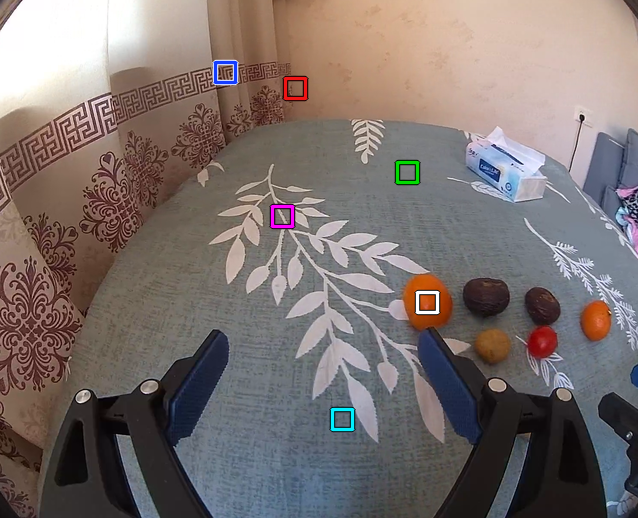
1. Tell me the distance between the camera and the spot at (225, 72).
The depth is 17.0 inches.
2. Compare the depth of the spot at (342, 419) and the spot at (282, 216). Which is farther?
That would be the spot at (282, 216).
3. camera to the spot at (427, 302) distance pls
6.6 inches.
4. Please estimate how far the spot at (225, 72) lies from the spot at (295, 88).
Somewhere around 24.1 inches.
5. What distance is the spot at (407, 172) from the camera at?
The camera is 14.2 inches from the spot at (407, 172).
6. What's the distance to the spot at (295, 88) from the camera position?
Estimated at 37.2 inches.
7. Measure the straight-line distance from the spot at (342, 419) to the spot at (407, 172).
Approximately 13.3 inches.
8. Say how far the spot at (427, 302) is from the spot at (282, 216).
Close to 7.2 inches.
